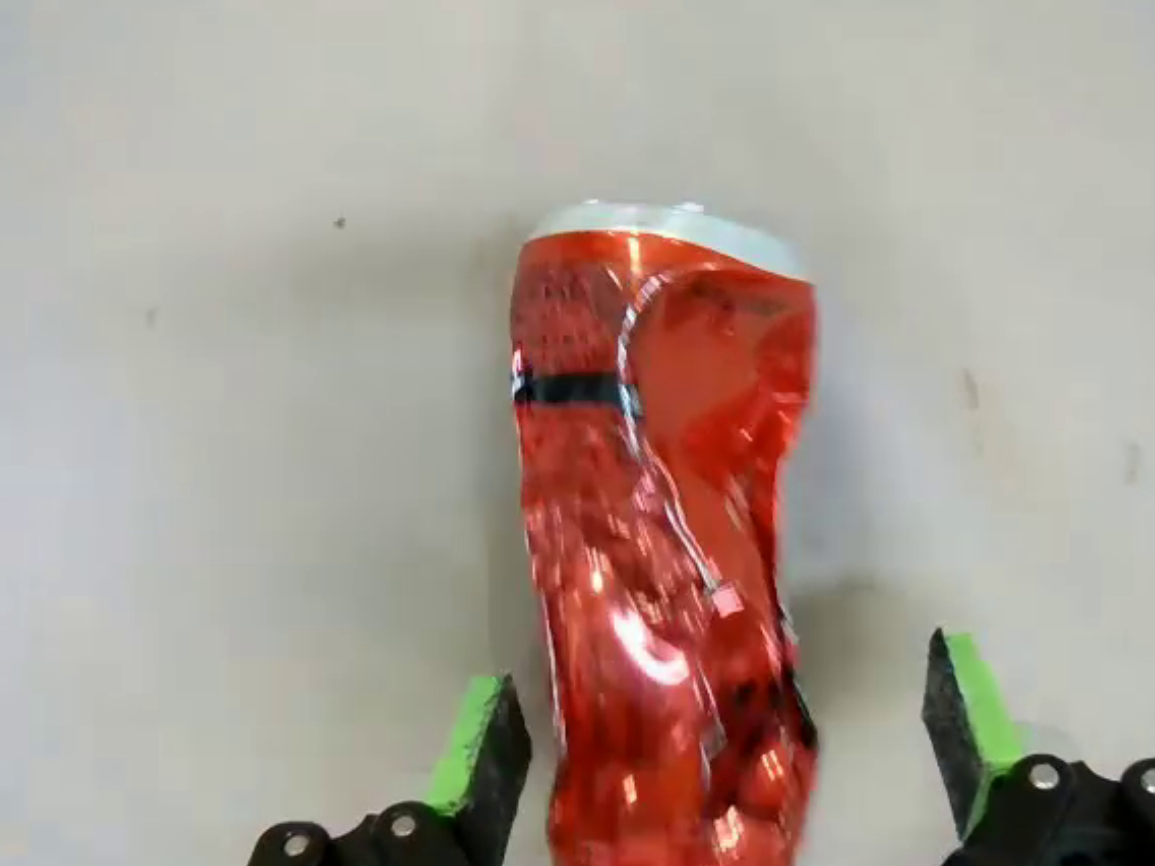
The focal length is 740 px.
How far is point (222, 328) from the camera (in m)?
0.153
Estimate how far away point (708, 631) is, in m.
0.120
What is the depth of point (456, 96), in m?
0.148
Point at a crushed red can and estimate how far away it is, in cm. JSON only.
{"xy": [667, 568], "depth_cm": 12.0}
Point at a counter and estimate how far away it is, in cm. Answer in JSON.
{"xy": [198, 385], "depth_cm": 15.5}
